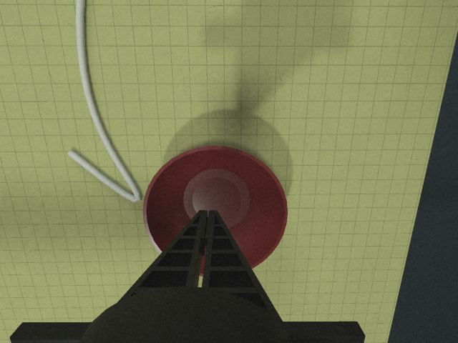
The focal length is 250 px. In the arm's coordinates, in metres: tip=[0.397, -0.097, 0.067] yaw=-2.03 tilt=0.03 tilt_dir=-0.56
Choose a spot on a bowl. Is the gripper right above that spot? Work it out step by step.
Bowl: at (222, 190)
Going straight down, the gripper lands at: (213, 176)
Gap right in the image: about 0.008 m
Gap up in the image: about -0.015 m
Image right, in the arm's axes = (cos(yaw), sin(yaw)) = (cos(-2.03), sin(-2.03)) = (-0.443, -0.896)
Image up, in the arm's axes = (-sin(yaw), cos(yaw)) = (0.896, -0.443)
Move = gap right * image right + gap up * image up = 0.008 * (-0.443, -0.896) + (-0.015) * (0.896, -0.443) = (-0.017, -0.001) m
Goal = tip + move = (0.397, -0.097) + (-0.017, -0.001) = (0.380, -0.098) m
Length of the move = sqrt((-0.017)^2 + (-0.001)^2) = 0.017 m
Lined up (within 0.02 m)? 0.017 < 0.02, so yes
